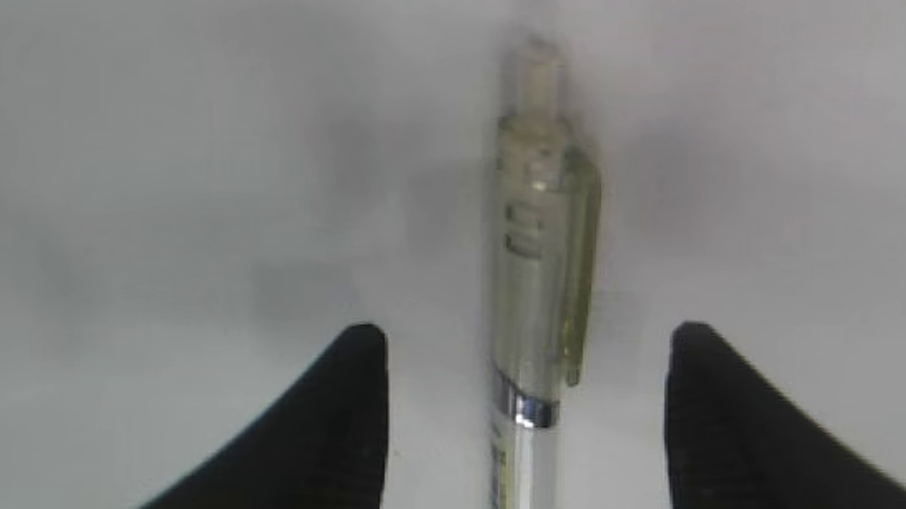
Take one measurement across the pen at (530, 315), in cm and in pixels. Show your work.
True size ~ 1.6 cm
Endpoints: (491, 315), (589, 315)
Size in the image = 589 - 491 = 98 px
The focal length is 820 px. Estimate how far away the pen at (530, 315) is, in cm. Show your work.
Distance = focal length * true size / size in the image = 820 * 1.6 / 98 = 13.4 cm
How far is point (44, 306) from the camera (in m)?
0.134
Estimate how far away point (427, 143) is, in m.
0.120
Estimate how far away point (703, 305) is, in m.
0.133
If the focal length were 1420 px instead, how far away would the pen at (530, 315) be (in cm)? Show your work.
Distance = focal length * true size / size in the image = 1420 * 1.6 / 98 = 23.2 cm
